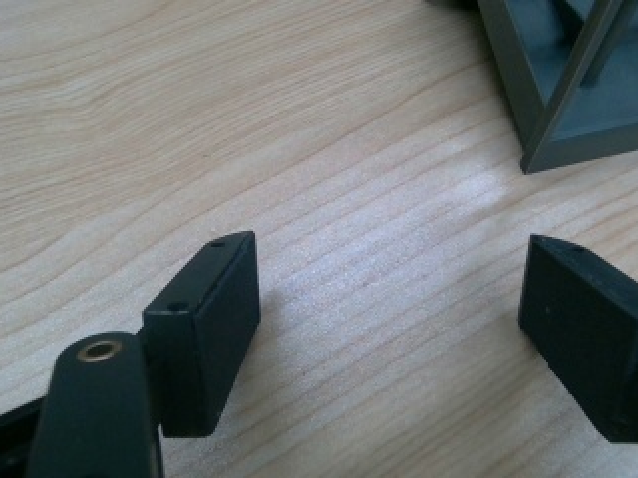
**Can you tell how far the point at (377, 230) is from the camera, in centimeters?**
11.7cm.

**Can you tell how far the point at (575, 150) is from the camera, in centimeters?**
11.8cm.

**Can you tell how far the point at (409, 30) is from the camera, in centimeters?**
15.9cm.

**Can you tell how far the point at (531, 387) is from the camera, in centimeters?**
9.4cm.

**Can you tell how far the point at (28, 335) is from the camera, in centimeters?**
10.7cm.

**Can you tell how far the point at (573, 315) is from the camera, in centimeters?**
6.8cm.

